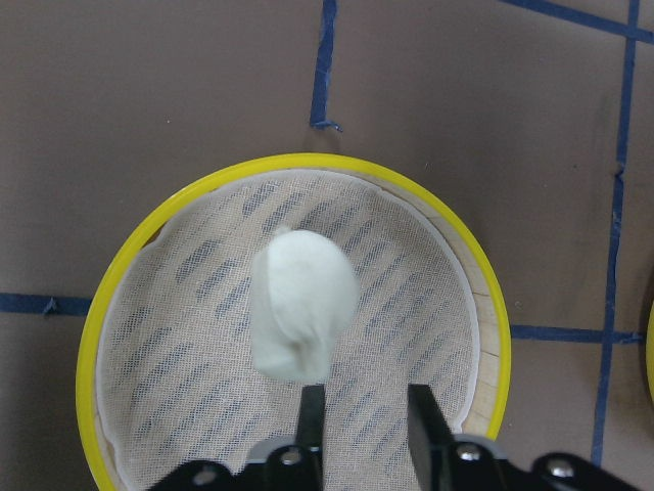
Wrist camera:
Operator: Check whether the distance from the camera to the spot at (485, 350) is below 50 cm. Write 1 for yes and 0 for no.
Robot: 1
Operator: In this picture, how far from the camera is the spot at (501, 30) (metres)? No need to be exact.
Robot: That's 0.34 m.
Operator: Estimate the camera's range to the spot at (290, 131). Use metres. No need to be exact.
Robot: 0.30 m, roughly.
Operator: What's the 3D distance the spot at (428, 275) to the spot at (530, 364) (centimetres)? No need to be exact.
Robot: The distance is about 13 cm.
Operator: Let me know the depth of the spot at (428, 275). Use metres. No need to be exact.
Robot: Looks like 0.28 m.
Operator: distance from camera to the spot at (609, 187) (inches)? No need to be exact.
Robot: The depth is 14 in.
